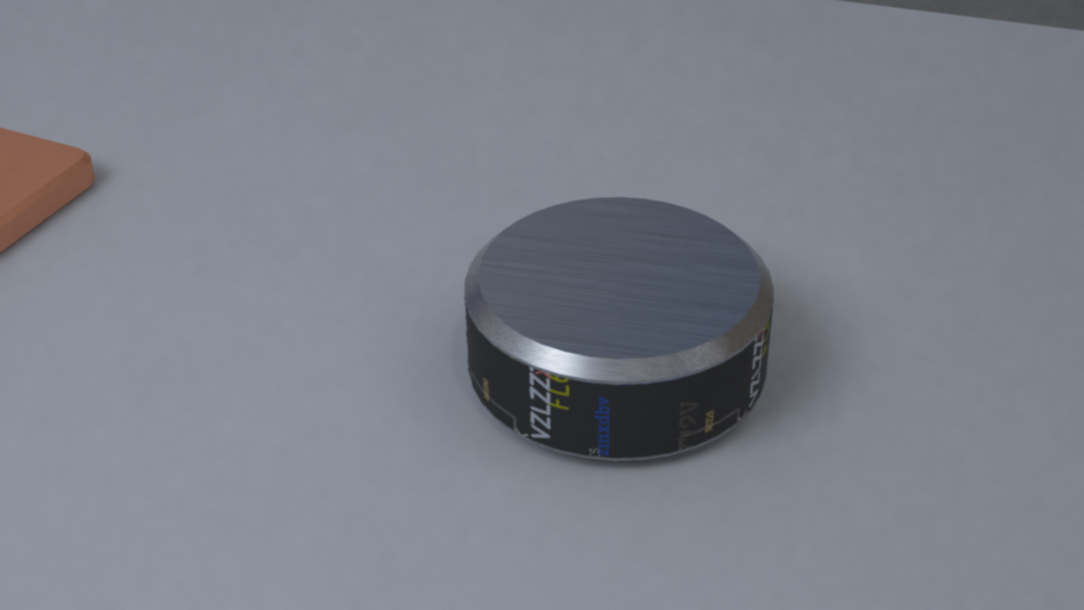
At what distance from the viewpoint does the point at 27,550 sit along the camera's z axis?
14.71 inches

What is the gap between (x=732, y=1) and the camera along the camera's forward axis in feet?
2.061

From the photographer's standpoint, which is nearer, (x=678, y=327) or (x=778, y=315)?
(x=678, y=327)

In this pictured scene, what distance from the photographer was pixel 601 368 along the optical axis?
0.377 m

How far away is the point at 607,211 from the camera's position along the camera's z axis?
0.432m

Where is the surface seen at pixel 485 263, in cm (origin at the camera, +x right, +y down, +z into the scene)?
(-1.6, -1.1, 41.2)

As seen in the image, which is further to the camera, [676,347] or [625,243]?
[625,243]

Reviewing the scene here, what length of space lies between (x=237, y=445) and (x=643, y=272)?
120 mm

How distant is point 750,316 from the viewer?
0.392 m

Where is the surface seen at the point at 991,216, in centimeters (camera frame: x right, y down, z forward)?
(14.9, -2.9, 49.2)

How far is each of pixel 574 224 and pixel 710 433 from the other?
0.244 ft

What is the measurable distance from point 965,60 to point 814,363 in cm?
20.7

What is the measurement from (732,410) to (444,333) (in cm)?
9.5

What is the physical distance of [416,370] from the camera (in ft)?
1.411

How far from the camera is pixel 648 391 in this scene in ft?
1.241

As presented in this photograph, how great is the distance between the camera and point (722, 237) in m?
0.421

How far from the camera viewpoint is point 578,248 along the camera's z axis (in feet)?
1.370

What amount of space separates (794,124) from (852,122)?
21 millimetres

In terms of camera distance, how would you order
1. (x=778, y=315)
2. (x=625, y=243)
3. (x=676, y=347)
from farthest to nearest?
(x=778, y=315) > (x=625, y=243) > (x=676, y=347)

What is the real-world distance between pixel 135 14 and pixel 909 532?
40.5cm

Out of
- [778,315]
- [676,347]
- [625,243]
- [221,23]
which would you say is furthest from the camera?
[221,23]

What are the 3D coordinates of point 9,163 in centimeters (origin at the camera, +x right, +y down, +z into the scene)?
(-18.0, -4.8, 50.3)
